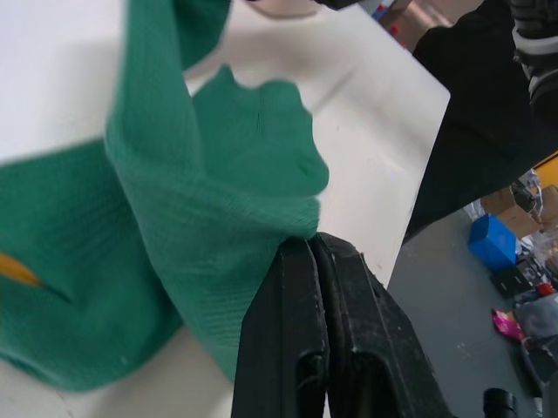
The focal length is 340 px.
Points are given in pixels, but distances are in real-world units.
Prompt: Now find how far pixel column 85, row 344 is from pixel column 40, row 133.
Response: Around 8.4 centimeters

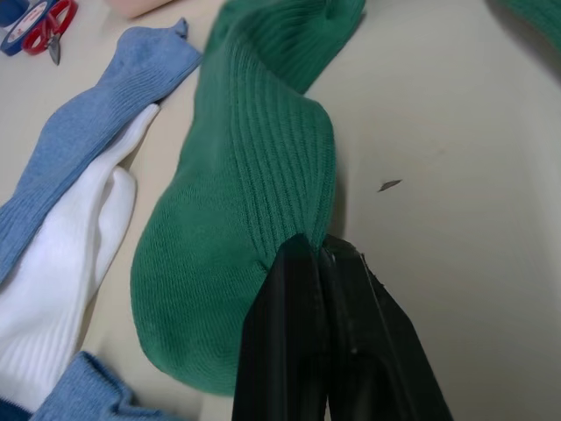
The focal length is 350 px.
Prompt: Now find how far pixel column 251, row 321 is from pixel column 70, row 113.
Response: Around 22.8 centimeters

